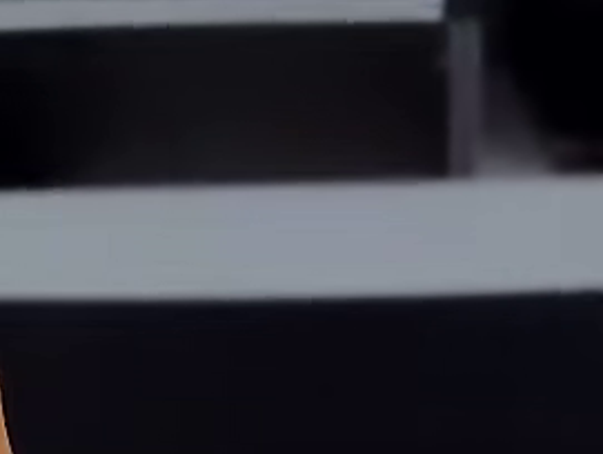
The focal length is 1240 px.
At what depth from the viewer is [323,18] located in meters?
1.624

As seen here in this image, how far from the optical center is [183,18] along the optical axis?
5.416 ft

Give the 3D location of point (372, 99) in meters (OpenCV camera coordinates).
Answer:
(0.095, -0.171, 1.652)

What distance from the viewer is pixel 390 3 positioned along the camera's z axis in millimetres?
1658

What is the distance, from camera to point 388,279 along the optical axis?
3.196 ft

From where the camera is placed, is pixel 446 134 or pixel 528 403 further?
pixel 446 134

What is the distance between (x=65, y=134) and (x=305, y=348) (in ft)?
3.123

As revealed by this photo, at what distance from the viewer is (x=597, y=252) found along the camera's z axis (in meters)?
1.010

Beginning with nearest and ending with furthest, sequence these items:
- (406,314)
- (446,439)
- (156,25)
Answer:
(446,439) → (406,314) → (156,25)

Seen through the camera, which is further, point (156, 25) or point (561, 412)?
point (156, 25)

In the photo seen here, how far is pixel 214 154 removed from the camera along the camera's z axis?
1705mm

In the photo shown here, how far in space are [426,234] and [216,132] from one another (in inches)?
27.18

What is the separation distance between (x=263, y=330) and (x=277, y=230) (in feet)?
0.684

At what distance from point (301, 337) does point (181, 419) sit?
132mm

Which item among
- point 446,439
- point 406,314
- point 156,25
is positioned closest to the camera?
point 446,439

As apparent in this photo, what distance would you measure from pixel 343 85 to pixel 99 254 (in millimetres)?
688

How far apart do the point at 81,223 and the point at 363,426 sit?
440 millimetres

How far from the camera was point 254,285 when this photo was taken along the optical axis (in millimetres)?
973

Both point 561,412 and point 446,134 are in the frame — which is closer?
point 561,412

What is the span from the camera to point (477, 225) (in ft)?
3.503

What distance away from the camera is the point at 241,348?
0.856m

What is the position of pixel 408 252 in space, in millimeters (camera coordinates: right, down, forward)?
(89, 21, 1023)

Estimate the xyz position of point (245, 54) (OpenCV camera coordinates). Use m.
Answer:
(-0.076, -0.230, 1.641)
